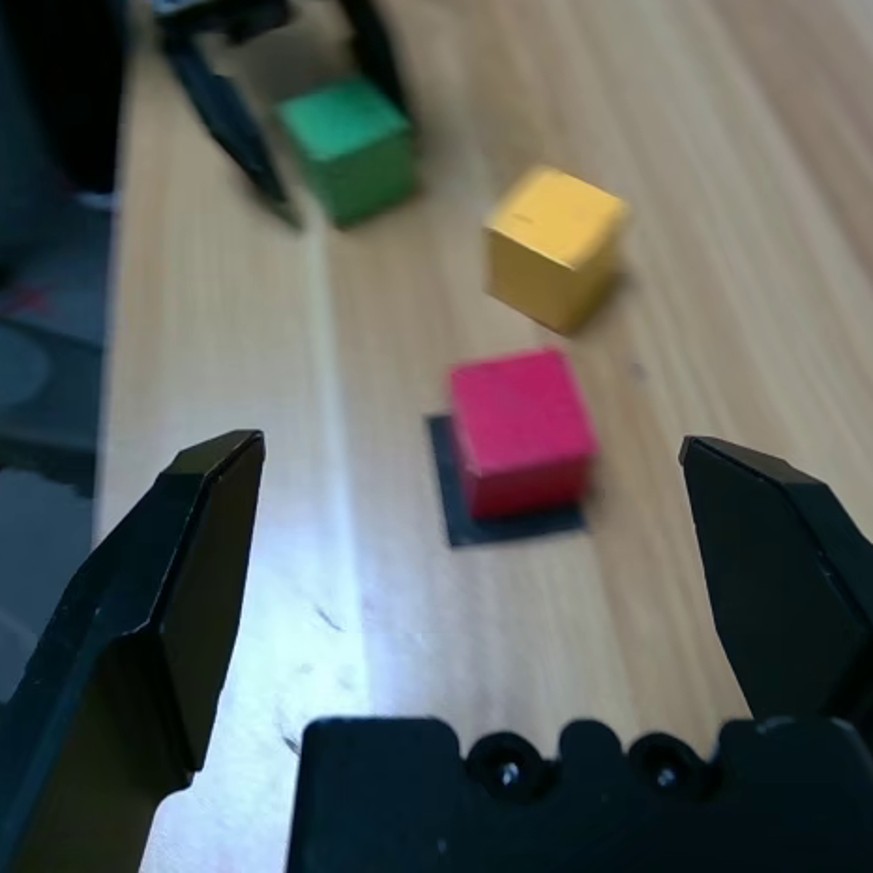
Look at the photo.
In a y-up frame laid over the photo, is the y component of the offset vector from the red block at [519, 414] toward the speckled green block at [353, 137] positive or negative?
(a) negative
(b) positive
(b) positive
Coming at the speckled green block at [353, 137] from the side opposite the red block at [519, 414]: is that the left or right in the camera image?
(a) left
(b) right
(a) left
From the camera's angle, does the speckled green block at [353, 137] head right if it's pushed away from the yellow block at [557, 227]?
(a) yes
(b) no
(b) no
